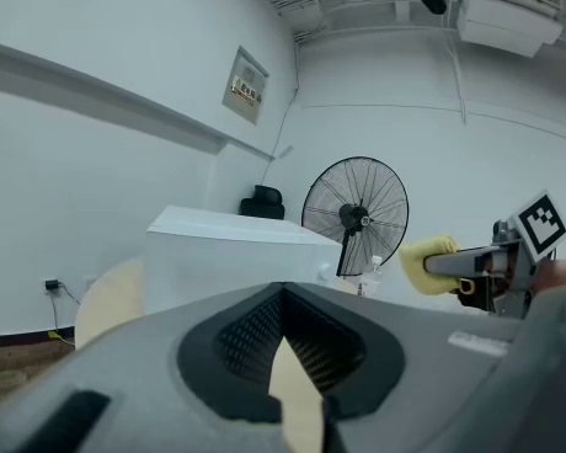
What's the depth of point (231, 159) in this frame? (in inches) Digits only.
57.5

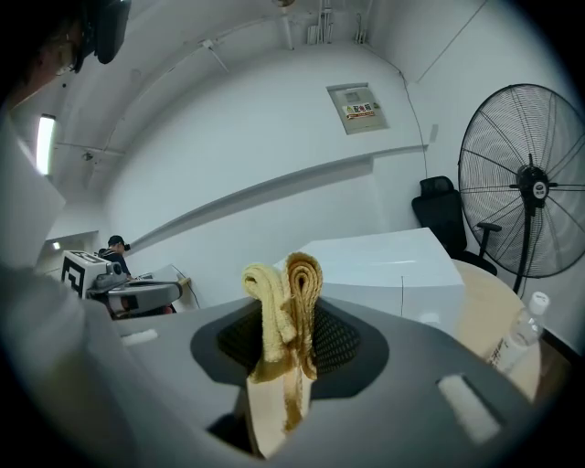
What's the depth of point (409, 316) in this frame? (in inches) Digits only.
6.8

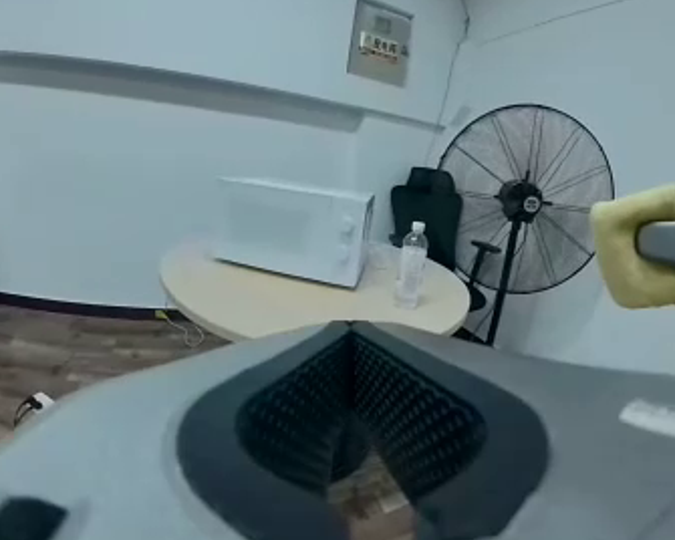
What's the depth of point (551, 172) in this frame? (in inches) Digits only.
41.3

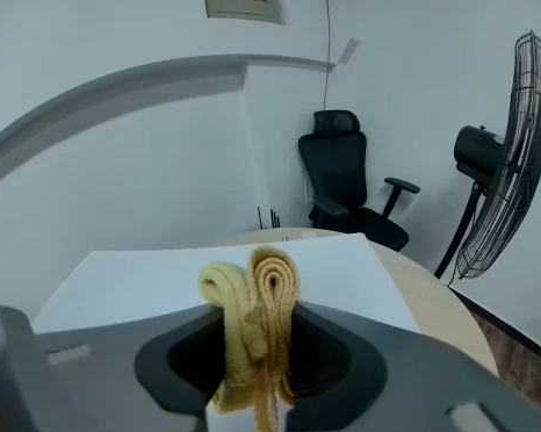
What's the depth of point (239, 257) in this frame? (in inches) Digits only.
8.1

